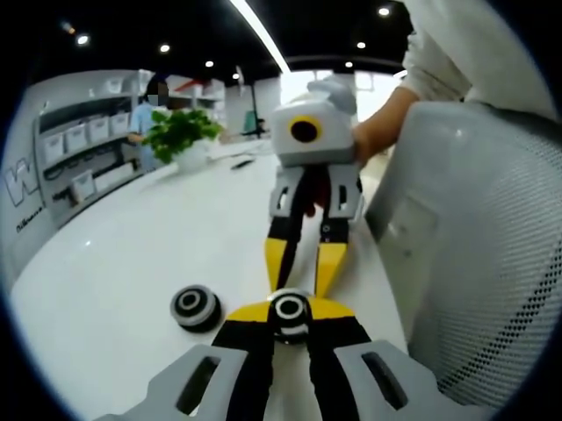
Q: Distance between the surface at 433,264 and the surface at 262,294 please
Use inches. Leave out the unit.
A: 6.5
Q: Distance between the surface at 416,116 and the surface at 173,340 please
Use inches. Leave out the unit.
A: 14.5
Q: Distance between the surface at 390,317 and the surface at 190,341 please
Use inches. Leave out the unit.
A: 6.3
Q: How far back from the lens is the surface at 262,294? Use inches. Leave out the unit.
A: 6.1
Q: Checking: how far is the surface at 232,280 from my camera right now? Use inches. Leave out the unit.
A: 6.8
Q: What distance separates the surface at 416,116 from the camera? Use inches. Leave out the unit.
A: 7.1
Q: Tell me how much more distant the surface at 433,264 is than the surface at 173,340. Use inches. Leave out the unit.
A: 1.0
